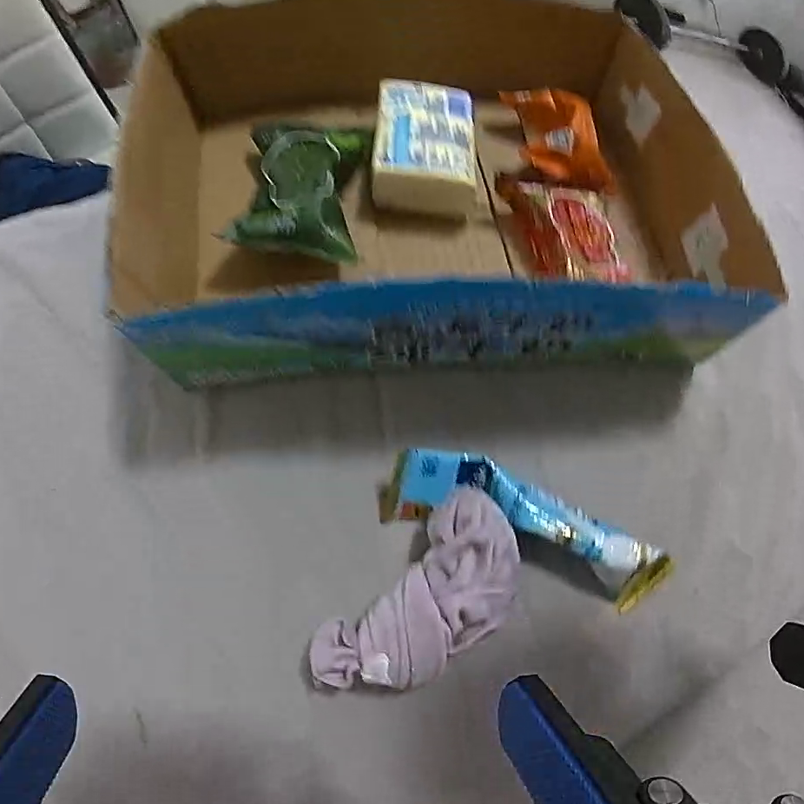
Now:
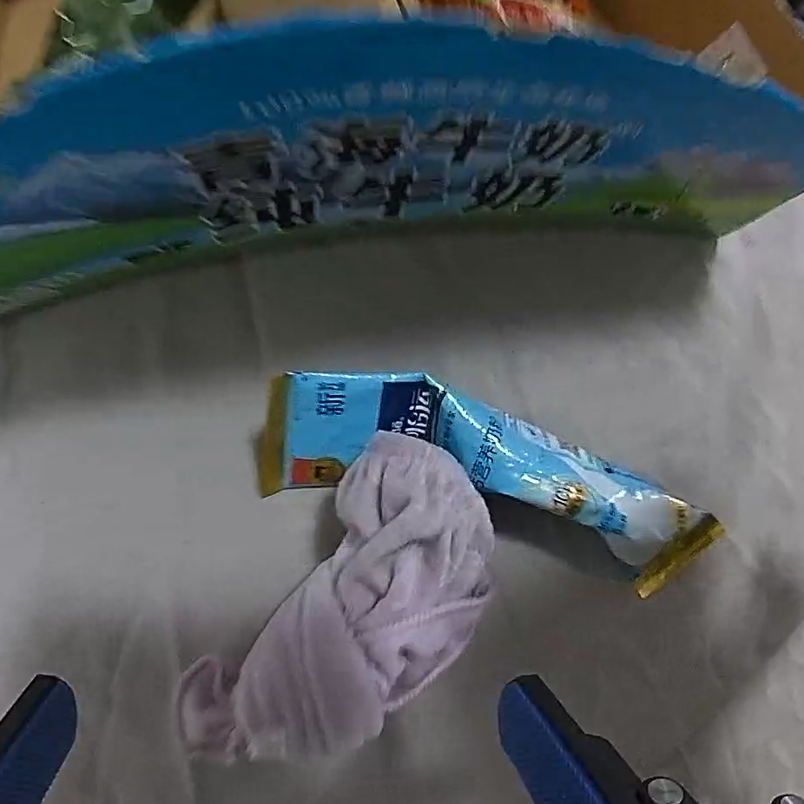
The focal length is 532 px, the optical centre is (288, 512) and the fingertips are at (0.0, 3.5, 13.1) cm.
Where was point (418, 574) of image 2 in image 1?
[473, 566]
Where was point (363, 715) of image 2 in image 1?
[436, 651]
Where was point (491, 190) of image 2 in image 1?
[531, 347]
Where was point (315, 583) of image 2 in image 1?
[412, 571]
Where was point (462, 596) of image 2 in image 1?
[498, 586]
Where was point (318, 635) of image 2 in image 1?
[413, 599]
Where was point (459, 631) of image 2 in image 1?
[495, 610]
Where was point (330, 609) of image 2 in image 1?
[421, 584]
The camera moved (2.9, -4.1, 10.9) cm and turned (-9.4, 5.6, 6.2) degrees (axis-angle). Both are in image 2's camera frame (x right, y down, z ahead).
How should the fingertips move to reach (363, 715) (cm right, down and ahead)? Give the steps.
Same point in image 1: (436, 651)
Lens distortion: small
With the camera's turn undone = (436, 651) rotated by (9.4, -5.6, -6.2) degrees = (387, 546)
Parallax in y = 546 - 715 = -169 px
Pixels from centre = 546 - 512 = 34 px
Depth = (focal length * move down - pixels from centre * move ahead) / parallax = (532 * (-4.1) - 34 * 10.9) / (-169) = (-2181.2 - 370.6) / (-169) = -2551.8 / (-169) = 15.1 cm
Right of the camera: about 2.3 cm
Down from the camera: about 6.1 cm
From the fingertips = (right, down, depth) - fingertips = (2.3, 6.1, 15.1) - (0.0, 3.5, 13.1) = (2.3, 2.6, 2.0) cm
Between the fingers? no
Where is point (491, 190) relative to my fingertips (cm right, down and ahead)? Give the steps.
Same point in image 1: (531, 347)
Lens distortion: too large to triangulate
Estimated depth: about 14.3 cm
Right of the camera: about 6.7 cm
Down from the camera: about -10.7 cm
From the fingertips = (right, down, depth) - fingertips = (6.7, -10.7, 14.3) - (0.0, 3.5, 13.1) = (6.7, -14.2, 1.2) cm
Between the fingers? no
